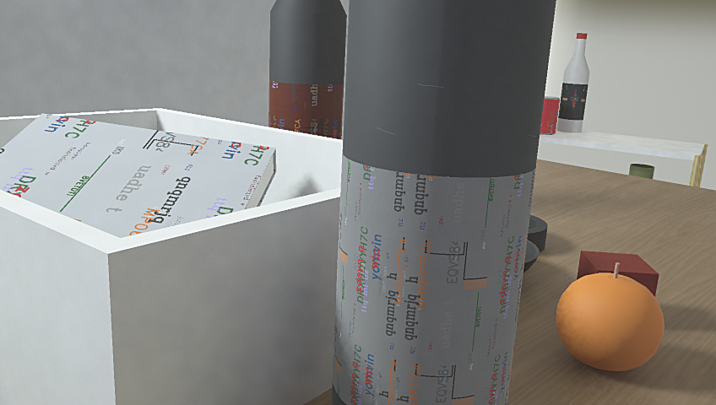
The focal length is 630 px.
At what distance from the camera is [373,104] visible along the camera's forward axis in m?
0.255

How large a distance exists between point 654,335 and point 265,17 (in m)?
1.043

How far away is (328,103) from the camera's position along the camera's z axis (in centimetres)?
71.7

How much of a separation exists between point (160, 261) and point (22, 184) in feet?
0.945

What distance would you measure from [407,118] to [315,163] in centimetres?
31.7

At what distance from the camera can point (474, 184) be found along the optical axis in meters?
0.250

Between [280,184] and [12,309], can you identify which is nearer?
[12,309]

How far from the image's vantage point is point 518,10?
23.7 centimetres

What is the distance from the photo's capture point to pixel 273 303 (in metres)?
0.327

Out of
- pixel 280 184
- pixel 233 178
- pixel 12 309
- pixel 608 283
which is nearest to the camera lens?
pixel 12 309

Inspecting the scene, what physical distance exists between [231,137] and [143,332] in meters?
0.378

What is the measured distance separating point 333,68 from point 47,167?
0.326m

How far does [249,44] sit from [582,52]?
3.729 ft

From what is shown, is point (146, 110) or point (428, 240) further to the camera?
point (146, 110)

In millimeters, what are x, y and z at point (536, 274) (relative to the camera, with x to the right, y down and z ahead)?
(168, 68, 594)

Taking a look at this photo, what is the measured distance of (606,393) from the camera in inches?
15.45

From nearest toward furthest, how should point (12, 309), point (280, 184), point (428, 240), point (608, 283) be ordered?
point (428, 240)
point (12, 309)
point (608, 283)
point (280, 184)

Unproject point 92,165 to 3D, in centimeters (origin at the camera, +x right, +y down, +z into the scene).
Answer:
(-21.7, -3.0, 51.5)

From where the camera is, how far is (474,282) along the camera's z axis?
0.261 meters

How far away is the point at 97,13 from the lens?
1016 mm

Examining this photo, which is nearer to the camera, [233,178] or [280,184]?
[233,178]

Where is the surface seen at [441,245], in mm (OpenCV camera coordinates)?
(34, 17, 255)

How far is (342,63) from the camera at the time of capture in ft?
2.378
